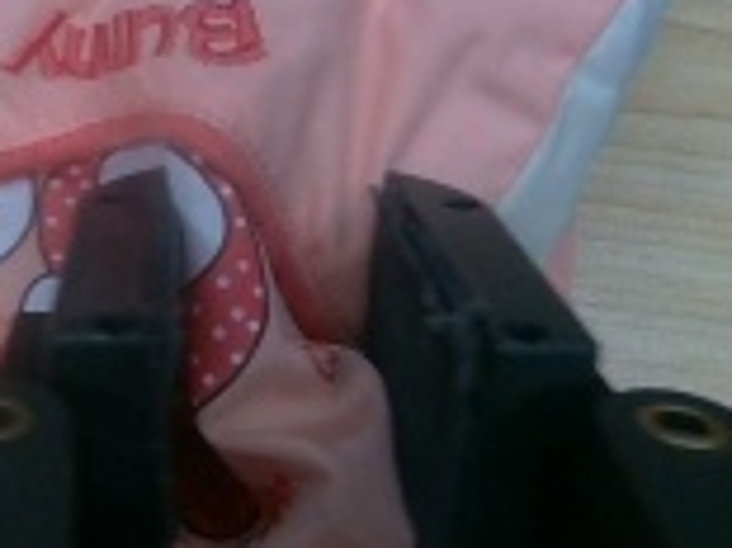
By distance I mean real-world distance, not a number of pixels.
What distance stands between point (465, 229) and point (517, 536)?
1.03 inches

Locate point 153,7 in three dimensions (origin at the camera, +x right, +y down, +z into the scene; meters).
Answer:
(-0.020, -0.026, 0.096)

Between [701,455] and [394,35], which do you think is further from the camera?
[394,35]

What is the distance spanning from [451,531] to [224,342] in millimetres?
25

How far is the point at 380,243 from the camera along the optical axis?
0.097 m

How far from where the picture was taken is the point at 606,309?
5.76 inches

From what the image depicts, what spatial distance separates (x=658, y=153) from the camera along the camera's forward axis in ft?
0.519

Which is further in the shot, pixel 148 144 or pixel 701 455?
pixel 148 144

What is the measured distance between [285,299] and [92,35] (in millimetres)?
31

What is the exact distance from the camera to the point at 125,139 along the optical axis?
0.094 meters

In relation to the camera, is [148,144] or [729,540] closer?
[729,540]

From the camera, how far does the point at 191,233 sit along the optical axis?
9.3 cm

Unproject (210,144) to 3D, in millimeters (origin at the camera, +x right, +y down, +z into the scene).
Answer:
(-15, -12, 95)

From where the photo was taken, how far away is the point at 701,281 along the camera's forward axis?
15.2cm

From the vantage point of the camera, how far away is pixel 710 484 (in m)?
0.070

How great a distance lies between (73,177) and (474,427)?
1.69 inches

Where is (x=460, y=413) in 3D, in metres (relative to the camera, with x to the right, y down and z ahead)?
(0.006, 0.010, 0.078)

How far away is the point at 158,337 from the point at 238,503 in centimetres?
2.2

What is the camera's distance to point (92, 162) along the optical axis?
9.3 cm

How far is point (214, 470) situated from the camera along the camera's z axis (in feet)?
0.292
